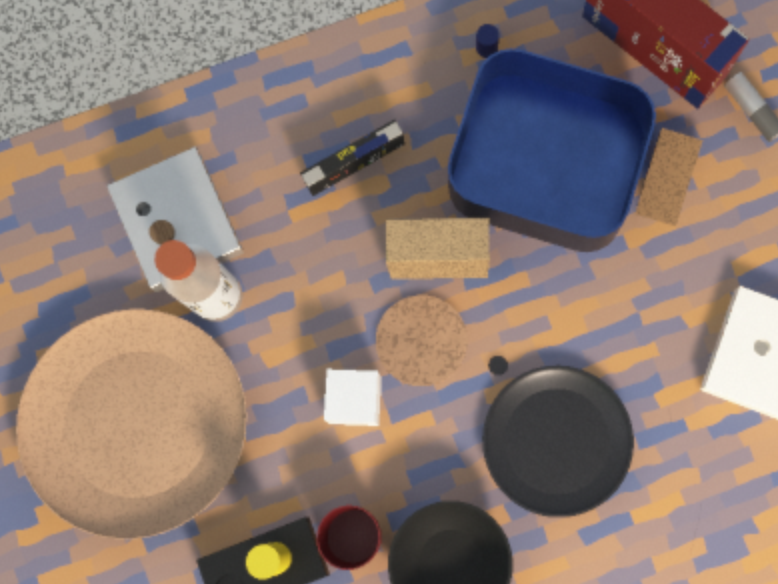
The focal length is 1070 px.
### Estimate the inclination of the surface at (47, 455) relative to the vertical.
68°

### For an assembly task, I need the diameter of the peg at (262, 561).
1.1 inches

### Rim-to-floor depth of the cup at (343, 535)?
1.7 inches

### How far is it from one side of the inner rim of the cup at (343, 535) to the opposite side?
2.1 inches

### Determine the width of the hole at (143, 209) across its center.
0.5 inches

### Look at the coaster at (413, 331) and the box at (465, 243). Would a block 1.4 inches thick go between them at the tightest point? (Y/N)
N

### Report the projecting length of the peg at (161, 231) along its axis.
0.3 inches

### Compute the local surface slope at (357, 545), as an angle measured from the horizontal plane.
0°

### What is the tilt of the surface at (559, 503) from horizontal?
22°

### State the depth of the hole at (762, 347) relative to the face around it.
0.4 inches

